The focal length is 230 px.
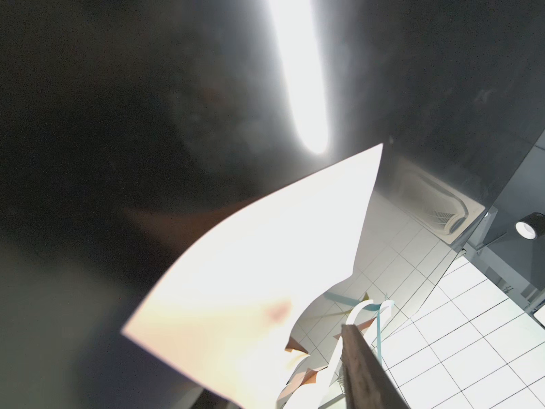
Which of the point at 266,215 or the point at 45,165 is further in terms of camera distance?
the point at 266,215

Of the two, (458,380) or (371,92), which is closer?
(371,92)

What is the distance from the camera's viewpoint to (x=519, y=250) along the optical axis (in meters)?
2.268

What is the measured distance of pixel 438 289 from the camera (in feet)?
2.803

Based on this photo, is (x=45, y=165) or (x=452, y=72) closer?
(x=45, y=165)

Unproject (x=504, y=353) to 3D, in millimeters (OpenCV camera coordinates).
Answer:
(734, 441, 674)

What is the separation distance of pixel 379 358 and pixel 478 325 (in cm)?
65.3

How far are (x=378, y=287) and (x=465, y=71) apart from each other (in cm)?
15.4

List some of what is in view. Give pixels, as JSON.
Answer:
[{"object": "sticky note", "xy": [271, 247]}]

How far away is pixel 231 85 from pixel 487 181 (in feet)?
0.608

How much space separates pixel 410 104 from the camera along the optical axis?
0.227 feet

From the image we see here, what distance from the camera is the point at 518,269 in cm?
220.6

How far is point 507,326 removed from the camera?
0.705m

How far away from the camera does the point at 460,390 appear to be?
674 mm

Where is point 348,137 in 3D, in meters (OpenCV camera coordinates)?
(0.023, -0.018, 0.066)

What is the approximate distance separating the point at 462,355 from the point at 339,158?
1.010 meters

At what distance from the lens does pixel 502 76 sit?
0.081 metres

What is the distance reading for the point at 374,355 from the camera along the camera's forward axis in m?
0.074
